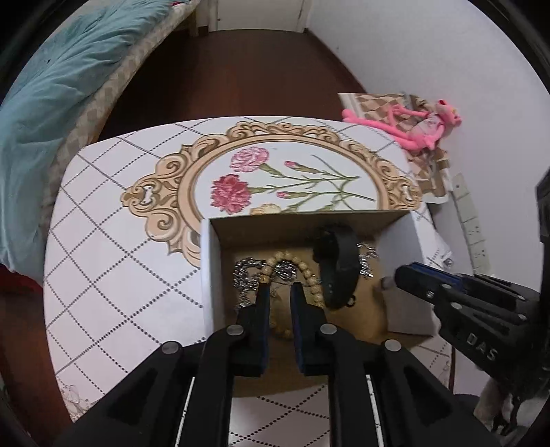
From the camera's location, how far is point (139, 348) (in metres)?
0.15

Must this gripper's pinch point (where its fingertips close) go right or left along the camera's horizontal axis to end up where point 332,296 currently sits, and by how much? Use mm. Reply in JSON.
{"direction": "right", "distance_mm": 50}

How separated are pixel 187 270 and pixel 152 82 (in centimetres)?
137.5

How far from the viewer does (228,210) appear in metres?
0.22

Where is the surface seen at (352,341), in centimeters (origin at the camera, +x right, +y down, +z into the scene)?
(2.8, 4.0, 6.8)

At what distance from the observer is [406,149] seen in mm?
619

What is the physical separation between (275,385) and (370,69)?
139.3 centimetres

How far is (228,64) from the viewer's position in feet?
3.32

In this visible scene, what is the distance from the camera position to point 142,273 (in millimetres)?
181

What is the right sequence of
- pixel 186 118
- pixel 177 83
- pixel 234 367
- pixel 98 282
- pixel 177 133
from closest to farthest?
pixel 234 367 < pixel 98 282 < pixel 177 133 < pixel 186 118 < pixel 177 83

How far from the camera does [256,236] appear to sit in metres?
0.18

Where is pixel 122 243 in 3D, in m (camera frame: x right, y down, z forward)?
(-0.168, 0.011, 0.186)

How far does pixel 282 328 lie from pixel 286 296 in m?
0.03

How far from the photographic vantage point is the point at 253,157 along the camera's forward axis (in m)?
0.24

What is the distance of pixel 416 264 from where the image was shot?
14.7cm

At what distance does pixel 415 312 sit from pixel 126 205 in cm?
32.6

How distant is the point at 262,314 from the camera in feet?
0.29

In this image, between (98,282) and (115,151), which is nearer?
(98,282)

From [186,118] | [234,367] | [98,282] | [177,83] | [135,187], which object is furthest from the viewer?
[177,83]

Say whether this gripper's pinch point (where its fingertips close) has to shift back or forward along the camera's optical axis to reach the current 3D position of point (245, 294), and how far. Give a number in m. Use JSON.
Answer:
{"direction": "forward", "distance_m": 0.057}

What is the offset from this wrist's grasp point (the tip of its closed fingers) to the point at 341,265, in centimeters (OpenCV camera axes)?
(5.0, -1.0, 2.6)

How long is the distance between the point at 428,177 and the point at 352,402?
2.655 ft

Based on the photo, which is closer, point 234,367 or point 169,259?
point 234,367

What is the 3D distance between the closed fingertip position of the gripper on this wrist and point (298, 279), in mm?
74

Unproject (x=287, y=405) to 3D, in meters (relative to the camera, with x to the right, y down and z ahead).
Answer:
(0.011, 0.171, 0.159)

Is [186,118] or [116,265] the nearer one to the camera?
[116,265]

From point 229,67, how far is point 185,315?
54.86 inches
